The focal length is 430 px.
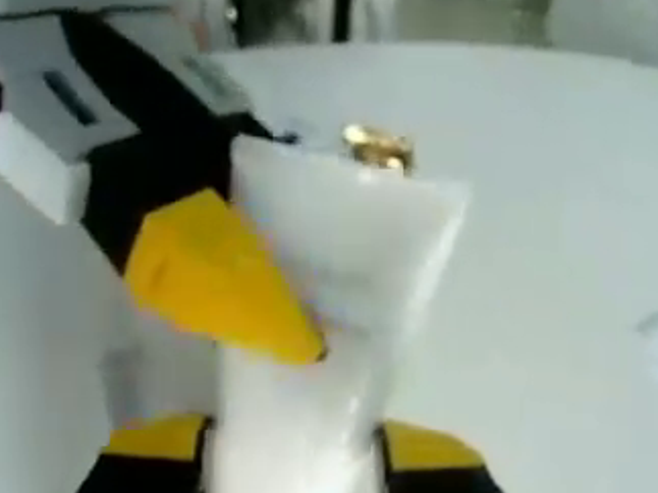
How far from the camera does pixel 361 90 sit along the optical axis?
43.3 cm

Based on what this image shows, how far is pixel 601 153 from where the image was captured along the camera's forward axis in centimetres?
40.9

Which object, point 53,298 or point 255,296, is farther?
point 53,298

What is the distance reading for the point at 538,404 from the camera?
22.9cm

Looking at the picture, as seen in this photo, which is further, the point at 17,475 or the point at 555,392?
the point at 555,392

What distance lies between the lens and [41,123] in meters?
0.082

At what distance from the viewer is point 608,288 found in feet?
0.948

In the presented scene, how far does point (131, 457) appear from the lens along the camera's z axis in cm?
8.2

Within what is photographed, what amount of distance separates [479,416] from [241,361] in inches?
6.74

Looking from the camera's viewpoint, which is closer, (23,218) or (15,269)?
(15,269)

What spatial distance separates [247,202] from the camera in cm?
10.2

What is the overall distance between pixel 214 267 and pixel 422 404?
0.181 m

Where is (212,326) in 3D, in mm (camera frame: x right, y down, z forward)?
(-25, 18, 90)

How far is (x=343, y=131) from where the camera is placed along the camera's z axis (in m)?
0.381

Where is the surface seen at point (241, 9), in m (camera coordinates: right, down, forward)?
(-0.349, -0.974, 1.561)

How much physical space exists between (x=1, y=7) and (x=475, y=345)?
28.2 cm

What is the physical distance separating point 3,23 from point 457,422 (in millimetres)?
269

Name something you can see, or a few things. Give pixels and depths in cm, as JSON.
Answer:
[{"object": "tabletop", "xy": [579, 302], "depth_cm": 27.9}, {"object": "white squeeze tube", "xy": [324, 324], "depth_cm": 10.1}]
